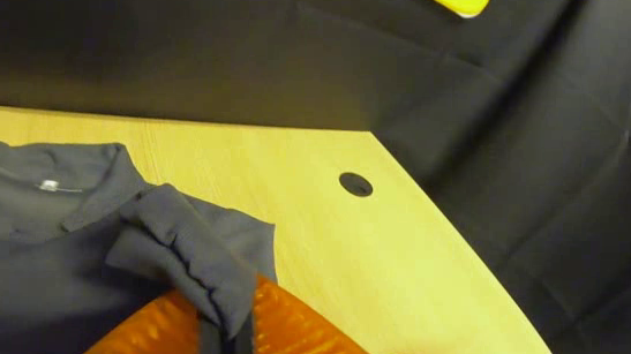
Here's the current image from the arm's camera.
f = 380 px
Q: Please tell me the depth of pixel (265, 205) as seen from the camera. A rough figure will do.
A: about 418 mm
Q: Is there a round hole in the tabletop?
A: Yes, a dark one
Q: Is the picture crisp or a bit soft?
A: A bit soft
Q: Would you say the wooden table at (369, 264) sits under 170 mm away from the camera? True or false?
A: false
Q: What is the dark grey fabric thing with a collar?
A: A collared shirt
